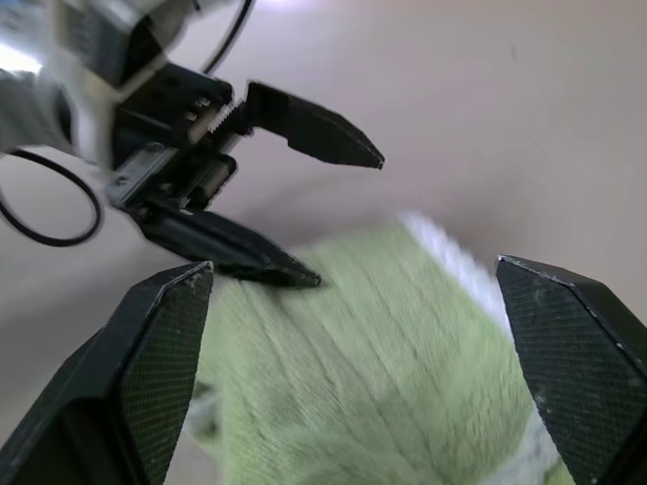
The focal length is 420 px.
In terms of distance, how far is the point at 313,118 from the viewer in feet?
0.64

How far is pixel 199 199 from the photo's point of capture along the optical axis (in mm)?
185

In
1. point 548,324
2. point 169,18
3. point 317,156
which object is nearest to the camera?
point 548,324

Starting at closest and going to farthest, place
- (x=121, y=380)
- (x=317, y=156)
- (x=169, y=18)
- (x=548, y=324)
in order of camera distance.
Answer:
(x=121, y=380)
(x=548, y=324)
(x=169, y=18)
(x=317, y=156)

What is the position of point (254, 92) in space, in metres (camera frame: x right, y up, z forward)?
(-0.033, 0.072, 0.197)

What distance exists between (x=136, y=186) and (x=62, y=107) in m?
0.07

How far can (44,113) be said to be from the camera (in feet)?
0.62

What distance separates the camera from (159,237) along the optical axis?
0.549ft

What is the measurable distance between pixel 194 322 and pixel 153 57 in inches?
4.42

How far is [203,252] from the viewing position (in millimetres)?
160

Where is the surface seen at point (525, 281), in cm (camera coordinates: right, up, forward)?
(4.4, -0.9, 9.1)

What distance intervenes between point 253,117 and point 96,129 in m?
0.07

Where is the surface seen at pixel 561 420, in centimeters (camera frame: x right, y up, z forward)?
(4.4, -3.3, 7.6)

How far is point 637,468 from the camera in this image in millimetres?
62

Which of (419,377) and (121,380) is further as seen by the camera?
(419,377)

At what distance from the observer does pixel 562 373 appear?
7.6cm

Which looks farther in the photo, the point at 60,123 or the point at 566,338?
the point at 60,123

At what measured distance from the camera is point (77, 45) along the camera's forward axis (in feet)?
0.45

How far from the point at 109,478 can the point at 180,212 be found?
0.12 meters

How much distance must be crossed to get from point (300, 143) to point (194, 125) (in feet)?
0.18

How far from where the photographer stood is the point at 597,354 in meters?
0.07

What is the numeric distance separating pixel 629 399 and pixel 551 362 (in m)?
0.02
